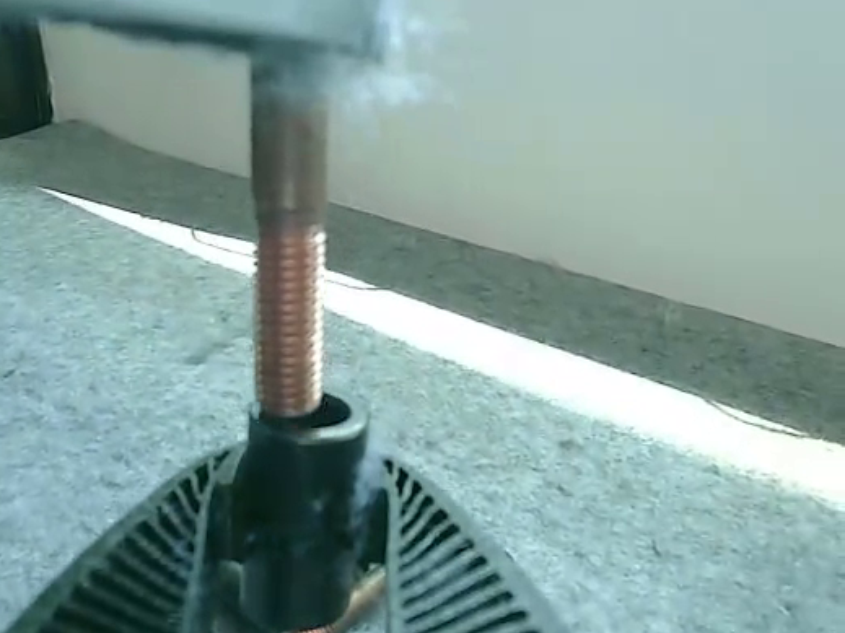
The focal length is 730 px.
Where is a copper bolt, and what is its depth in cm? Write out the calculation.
Location: (288, 111)
Opposite edges: (288, 56), (288, 417)
Apparent size = 417 - 56 = 361 px
Real size ≈ 4.7 cm
Distance = focal length · real size / apparent size = 730 · 4.7 / 361 = 9.5 cm
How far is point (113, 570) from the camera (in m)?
0.091
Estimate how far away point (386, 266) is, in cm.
48.8
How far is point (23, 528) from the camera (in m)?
0.284
